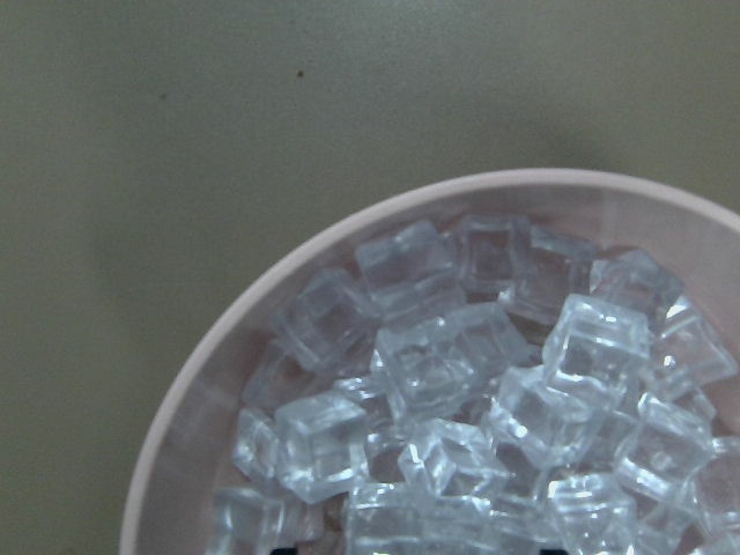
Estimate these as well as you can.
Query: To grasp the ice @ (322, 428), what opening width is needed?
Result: 2.5 centimeters
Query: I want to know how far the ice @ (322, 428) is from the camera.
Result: 16.3 centimeters
